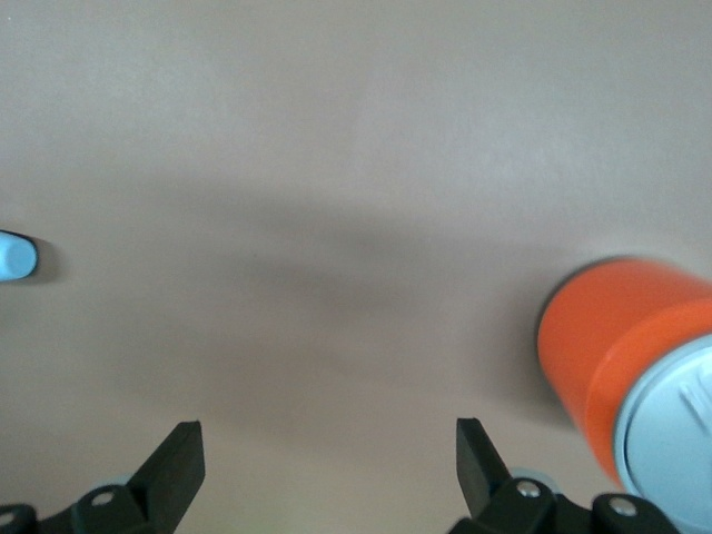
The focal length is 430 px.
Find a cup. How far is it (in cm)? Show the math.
Location: (16, 257)
Endpoints: (19, 234), (19, 279)
Size in the image = 279 − 234 = 45 px
Real size ≈ 6.0 cm
Distance from the camera = focal length × real size / size in the image = 430 × 6.0 / 45 = 57.3 cm
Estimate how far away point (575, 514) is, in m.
0.102
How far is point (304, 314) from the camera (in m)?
0.541
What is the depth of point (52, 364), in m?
0.631
